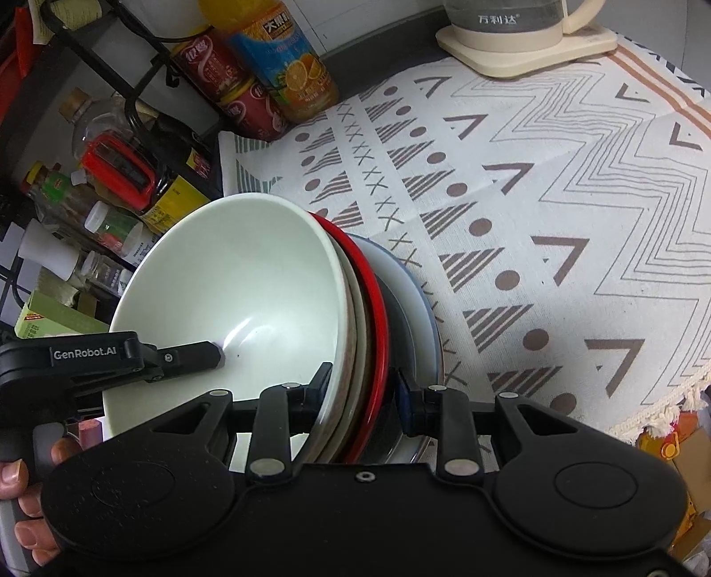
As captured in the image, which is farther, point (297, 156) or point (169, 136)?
point (297, 156)

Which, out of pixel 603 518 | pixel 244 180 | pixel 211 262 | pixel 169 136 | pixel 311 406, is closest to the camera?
pixel 603 518

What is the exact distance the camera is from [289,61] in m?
0.305

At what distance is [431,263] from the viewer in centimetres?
23.9

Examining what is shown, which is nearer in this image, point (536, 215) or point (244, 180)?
point (536, 215)

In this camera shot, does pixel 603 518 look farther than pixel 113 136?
No

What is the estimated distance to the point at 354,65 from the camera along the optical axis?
37.6cm

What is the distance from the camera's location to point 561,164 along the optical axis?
22.4 cm

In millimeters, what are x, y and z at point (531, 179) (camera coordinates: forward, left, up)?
(231, -134, 92)

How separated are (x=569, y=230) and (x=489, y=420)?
0.183m

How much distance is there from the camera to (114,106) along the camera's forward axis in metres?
0.218

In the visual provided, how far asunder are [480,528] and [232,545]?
0.038 metres

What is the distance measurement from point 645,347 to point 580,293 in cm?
6.2

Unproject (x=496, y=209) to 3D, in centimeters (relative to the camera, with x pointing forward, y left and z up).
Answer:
(23.2, -10.0, 6.3)

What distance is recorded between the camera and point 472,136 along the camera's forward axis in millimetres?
273

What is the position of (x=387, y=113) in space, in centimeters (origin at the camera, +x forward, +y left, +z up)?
(33.0, -2.5, 20.0)

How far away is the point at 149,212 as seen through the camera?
0.288 metres

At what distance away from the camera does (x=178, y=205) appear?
297 mm

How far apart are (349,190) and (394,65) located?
216mm

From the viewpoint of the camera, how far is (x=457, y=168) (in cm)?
26.5

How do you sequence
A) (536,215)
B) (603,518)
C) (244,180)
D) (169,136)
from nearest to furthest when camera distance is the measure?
1. (603,518)
2. (536,215)
3. (169,136)
4. (244,180)

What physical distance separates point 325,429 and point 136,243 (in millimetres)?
385

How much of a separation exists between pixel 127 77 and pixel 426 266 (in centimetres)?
45.2
